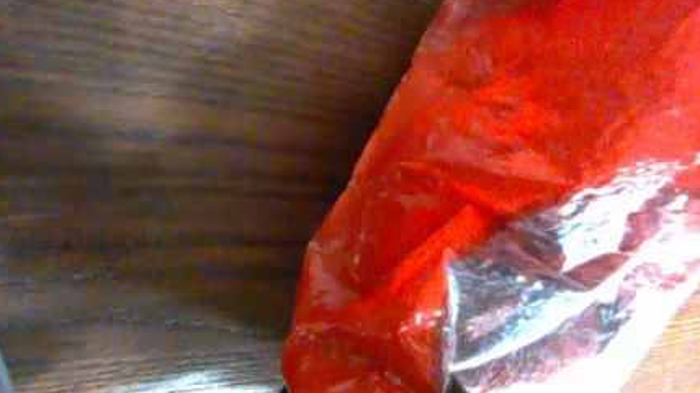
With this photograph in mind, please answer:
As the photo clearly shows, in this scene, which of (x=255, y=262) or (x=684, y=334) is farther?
(x=684, y=334)

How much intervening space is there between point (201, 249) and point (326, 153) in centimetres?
2.8

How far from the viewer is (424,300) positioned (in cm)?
7.3

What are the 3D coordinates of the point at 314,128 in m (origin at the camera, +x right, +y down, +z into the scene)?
(-0.006, -0.012, 0.097)

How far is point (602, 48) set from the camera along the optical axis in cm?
7.8

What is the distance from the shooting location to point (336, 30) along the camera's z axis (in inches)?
3.71

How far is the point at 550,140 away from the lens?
0.077 m

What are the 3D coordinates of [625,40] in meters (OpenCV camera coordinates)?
(0.041, -0.023, 0.077)

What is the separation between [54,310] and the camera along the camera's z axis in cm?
8.1

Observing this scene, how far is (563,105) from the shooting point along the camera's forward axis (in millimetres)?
78

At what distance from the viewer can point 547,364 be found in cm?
9.3

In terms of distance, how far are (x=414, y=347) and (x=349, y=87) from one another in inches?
1.96

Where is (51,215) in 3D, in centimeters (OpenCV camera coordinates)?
(-4.2, 0.3, 7.7)

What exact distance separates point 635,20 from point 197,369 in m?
0.093

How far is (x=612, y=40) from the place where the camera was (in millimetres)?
78

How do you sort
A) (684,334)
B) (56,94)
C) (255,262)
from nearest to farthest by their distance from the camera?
(56,94) → (255,262) → (684,334)

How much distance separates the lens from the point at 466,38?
84 mm

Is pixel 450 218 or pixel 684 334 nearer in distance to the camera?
pixel 450 218

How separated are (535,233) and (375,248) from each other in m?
0.024

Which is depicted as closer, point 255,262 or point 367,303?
point 367,303

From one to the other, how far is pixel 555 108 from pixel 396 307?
0.037 metres

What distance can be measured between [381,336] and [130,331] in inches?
1.70

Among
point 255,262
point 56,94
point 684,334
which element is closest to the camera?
point 56,94
